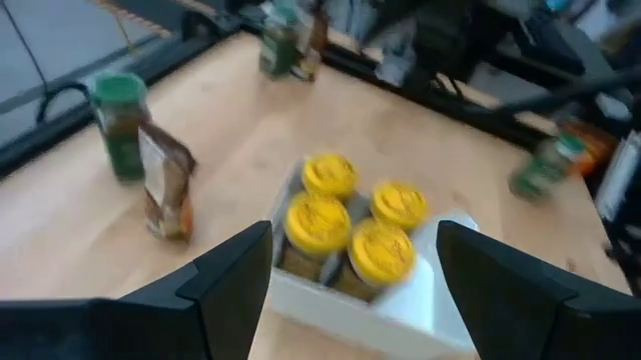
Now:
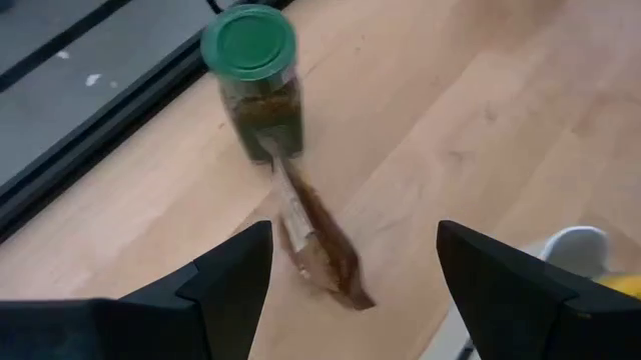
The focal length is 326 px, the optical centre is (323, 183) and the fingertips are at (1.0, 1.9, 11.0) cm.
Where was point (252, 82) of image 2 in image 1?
[121, 104]
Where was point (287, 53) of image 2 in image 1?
[140, 90]
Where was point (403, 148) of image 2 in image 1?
[226, 165]
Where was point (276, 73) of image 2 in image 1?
[135, 99]
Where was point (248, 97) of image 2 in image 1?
[119, 116]
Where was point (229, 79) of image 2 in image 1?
[107, 107]
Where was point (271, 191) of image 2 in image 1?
[131, 205]
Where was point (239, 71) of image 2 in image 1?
[113, 99]
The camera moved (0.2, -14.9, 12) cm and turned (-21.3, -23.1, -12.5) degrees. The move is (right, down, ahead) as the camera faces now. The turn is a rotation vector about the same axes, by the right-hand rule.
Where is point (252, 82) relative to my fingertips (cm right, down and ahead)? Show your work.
Same point in image 1: (121, 104)
Lens distortion: small
With the camera's turn undone = (121, 104) rotated by (21.3, 23.1, 12.5) degrees = (288, -53)
Shift in y = -53 - 82 = -135 px
Pixels from centre = -53 - 183 = -236 px
Depth = (focal length * move down - pixels from centre * move ahead) / shift = (326 * (-14.9) - (-236) * 12) / (-135) = (-4857.4 - (-2832)) / (-135) = -2025.4 / (-135) = 15.0 cm
Right of the camera = (x - centre x) * depth / focal length = (252 - 323) * 15.0 / 326 = -3.3 cm
Down from the camera = (y - centre y) * depth / focal length = (82 - 183) * 15.0 / 326 = -4.6 cm
Offset = (right, down, depth) - fingertips = (-3.3, -4.6, 15.0) - (1.0, 1.9, 11.0) = (-4.3, -6.5, 4.0) cm
Between the fingers? no
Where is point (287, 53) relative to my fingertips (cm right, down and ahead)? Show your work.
Same point in image 1: (140, 90)
Lens distortion: small
With the camera's turn undone = (140, 90) rotated by (21.3, 23.1, 12.5) degrees = (307, -70)
Shift in y = -70 - 53 = -123 px
Pixels from centre = -70 - 183 = -253 px
Depth = (focal length * move down - pixels from centre * move ahead) / shift = (326 * (-14.9) - (-253) * 12) / (-123) = (-4857.4 - (-3036)) / (-123) = -1821.4 / (-123) = 14.8 cm
Right of the camera = (x - centre x) * depth / focal length = (287 - 323) * 14.8 / 326 = -1.6 cm
Down from the camera = (y - centre y) * depth / focal length = (53 - 183) * 14.8 / 326 = -5.9 cm
Offset = (right, down, depth) - fingertips = (-1.6, -5.9, 14.8) - (1.0, 1.9, 11.0) = (-2.6, -7.8, 3.8) cm
Between the fingers? no
